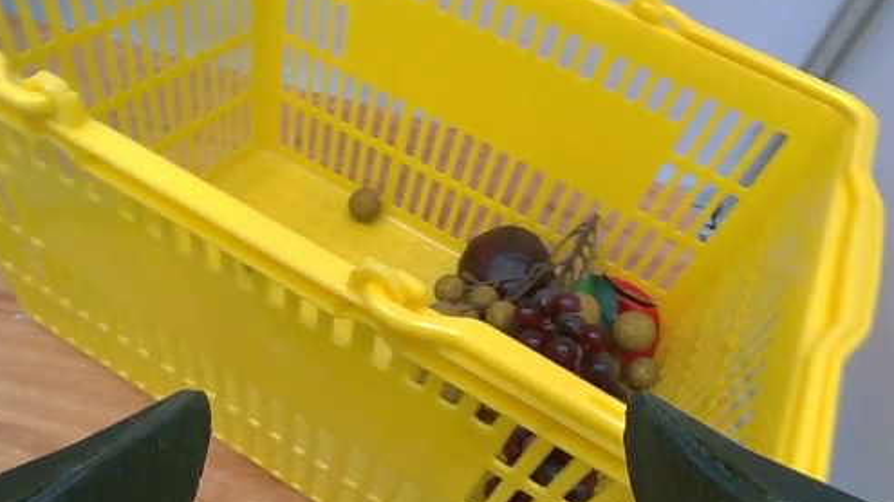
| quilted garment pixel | No quilted garment in this image. |
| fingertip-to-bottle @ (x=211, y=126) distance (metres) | No bottle in this image. |
